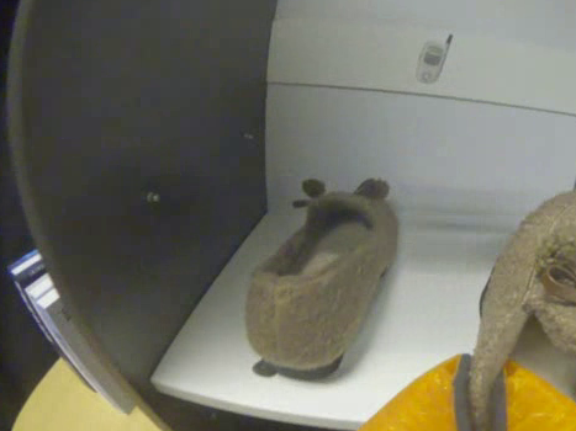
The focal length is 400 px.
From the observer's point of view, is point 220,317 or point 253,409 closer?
point 253,409

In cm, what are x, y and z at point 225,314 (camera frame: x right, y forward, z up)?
(-5.0, 28.2, -7.7)

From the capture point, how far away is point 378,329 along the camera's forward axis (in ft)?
0.852

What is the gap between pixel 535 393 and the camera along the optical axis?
96 mm

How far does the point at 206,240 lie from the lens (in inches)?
12.57

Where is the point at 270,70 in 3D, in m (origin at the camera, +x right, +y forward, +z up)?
(-0.030, 0.406, 0.168)

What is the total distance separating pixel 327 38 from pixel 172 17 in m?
0.212

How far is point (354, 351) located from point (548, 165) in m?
0.311

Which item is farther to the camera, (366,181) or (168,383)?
(366,181)

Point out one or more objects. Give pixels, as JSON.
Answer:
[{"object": "shoe", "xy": [565, 297]}]

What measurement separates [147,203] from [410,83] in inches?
11.12

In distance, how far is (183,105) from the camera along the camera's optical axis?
0.848 feet

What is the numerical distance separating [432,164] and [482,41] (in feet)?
0.519

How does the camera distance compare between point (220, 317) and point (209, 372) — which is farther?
point (220, 317)

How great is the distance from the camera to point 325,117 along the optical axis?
413 millimetres

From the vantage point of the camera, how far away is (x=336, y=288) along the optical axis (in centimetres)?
21.7

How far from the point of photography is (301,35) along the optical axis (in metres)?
0.380

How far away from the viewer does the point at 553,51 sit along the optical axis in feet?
1.013
